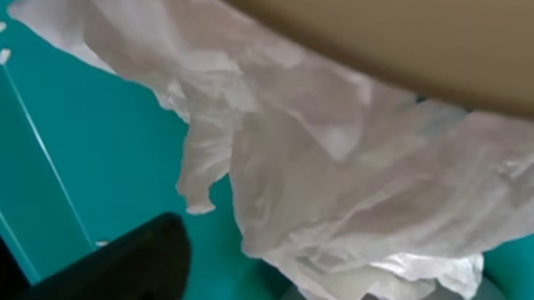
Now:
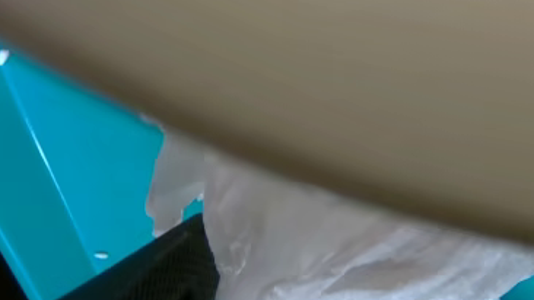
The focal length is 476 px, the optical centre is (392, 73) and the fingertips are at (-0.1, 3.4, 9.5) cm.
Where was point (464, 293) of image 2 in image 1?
[455, 242]
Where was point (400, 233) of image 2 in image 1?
[397, 182]
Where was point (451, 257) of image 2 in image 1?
[443, 204]
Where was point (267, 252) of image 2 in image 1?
[285, 205]
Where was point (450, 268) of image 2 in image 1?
[442, 215]
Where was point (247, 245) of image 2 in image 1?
[269, 201]
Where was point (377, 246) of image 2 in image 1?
[377, 193]
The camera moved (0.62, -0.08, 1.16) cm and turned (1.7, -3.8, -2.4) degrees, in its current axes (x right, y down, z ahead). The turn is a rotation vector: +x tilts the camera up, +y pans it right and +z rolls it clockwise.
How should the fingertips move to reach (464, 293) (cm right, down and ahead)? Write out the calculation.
In image 1: (455, 242)
Lens distortion: small
With the camera's turn undone = (455, 242) rotated by (-1.7, 3.8, 2.4) degrees = (481, 263)
Shift in y = 263 - 293 = -30 px
Pixels from centre = 263 - 73 = 190 px
Depth = (focal length * move down - pixels from centre * move ahead) / shift = (476 * (-0.08) - 190 * 1.16) / (-30) = (-38.08 - 220.4) / (-30) = -258.48 / (-30) = 8.6 cm
Right of the camera = (x - centre x) * depth / focal length = (464 - 392) * 8.6 / 476 = 1.3 cm
Down from the camera = (y - centre y) * depth / focal length = (293 - 73) * 8.6 / 476 = 4.0 cm
Offset = (right, down, depth) - fingertips = (1.3, 4.0, 8.6) - (-0.1, 3.4, 9.5) = (1.4, 0.6, -0.9) cm
Would closing now pinch that exact spot? yes
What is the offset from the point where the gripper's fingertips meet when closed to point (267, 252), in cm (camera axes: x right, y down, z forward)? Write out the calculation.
In image 1: (285, 205)
Lens distortion: small
With the camera's turn undone = (285, 205) rotated by (-1.7, 3.8, 2.4) degrees = (311, 215)
Shift in x = 311 - 267 = 44 px
Pixels from centre = 311 - 392 = -81 px
Depth = (focal length * move right - pixels from centre * move ahead) / shift = (476 * 0.62 - (-81) * 1.16) / 44 = (295.12 - (-93.96)) / 44 = 389.08 / 44 = 8.8 cm
Right of the camera = (x - centre x) * depth / focal length = (267 - 392) * 8.8 / 476 = -2.3 cm
Down from the camera = (y - centre y) * depth / focal length = (252 - 73) * 8.8 / 476 = 3.3 cm
Offset = (right, down, depth) - fingertips = (-2.3, 3.3, 8.8) - (-0.1, 3.4, 9.5) = (-2.2, -0.1, -0.7) cm
Would closing now pinch that exact spot? maybe
